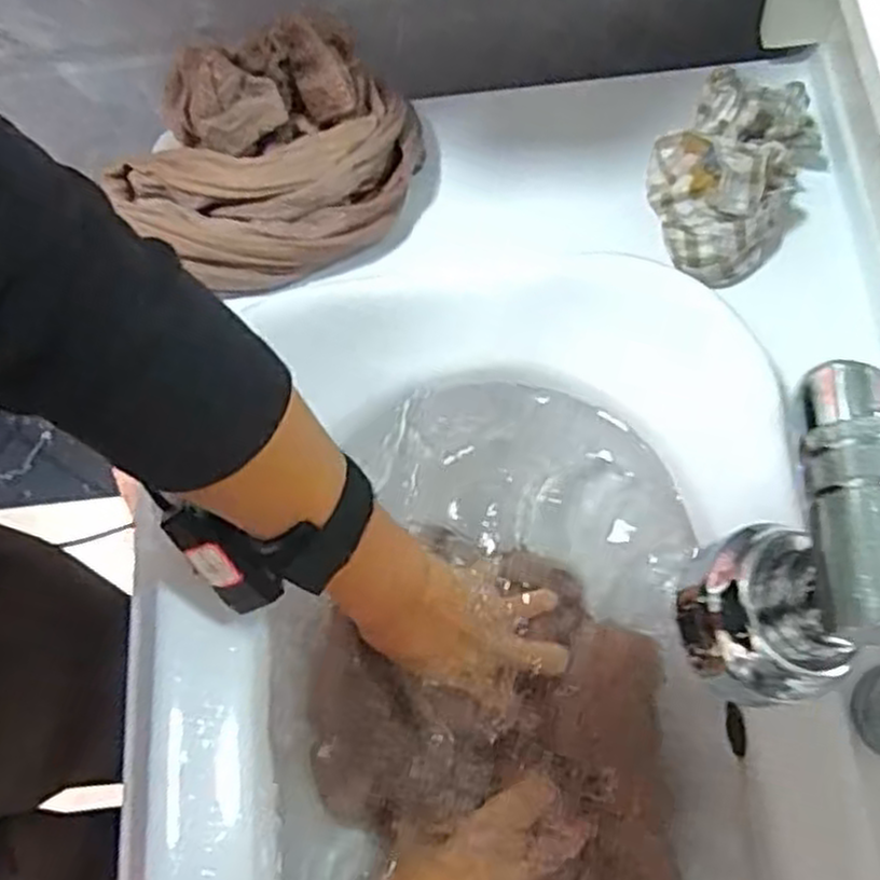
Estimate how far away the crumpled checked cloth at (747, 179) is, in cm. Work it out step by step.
Edge pixels: (800, 82), (678, 270)
Real span ≈ 14.1 cm
Span in pixels = sqrt((800 - 678)^2 + (270 - 82)^2) = 224 px
Focal length ≈ 830 px
Distance from the camera = focal length * real span / span in pixels = 830 * 14.1 / 224 = 52.2 cm
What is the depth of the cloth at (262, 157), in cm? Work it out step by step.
Edge pixels: (352, 47), (183, 262)
Real span ≈ 17.3 cm
Span in pixels = sqrt((352 - 183)^2 + (262 - 47)^2) = 273 px
Distance from the camera = focal length * real span / span in pixels = 830 * 17.3 / 273 = 52.6 cm
